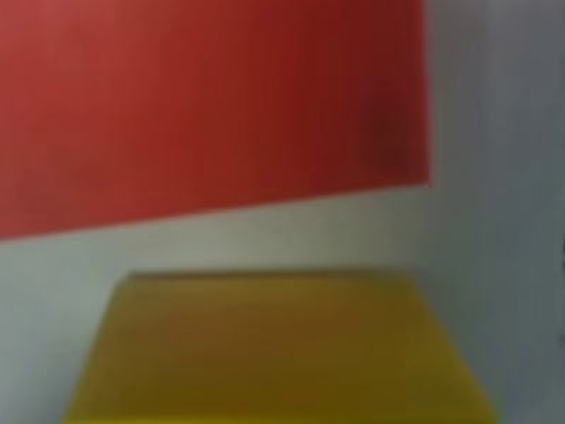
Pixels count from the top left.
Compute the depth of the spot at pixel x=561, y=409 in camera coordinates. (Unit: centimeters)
approx. 13.0 cm
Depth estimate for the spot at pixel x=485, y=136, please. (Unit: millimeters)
approx. 117 mm
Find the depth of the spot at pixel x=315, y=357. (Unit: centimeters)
approx. 9.8 cm
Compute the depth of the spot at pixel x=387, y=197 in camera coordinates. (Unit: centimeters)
approx. 11.8 cm
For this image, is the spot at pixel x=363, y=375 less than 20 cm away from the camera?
yep
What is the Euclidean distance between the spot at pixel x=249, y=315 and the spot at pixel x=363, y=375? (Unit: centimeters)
approx. 1.9 cm
